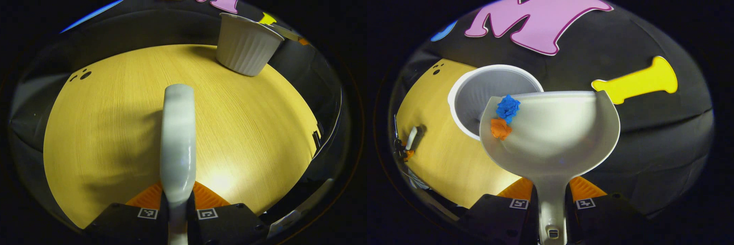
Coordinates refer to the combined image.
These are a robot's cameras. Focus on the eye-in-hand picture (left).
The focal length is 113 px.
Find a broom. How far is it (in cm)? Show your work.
Location: (178, 141)
Edge pixels: (159, 169), (196, 169)
Span in the image = 196 − 159 = 37 px
Actual span ≈ 3.3 cm
Depth = focal length × actual span ÷ span in the image = 113 × 3.3 ÷ 37 = 10.1 cm
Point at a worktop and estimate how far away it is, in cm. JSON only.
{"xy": [99, 124], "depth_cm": 18.9}
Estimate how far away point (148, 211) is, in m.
0.062
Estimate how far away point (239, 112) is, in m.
0.207
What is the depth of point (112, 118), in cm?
19.5
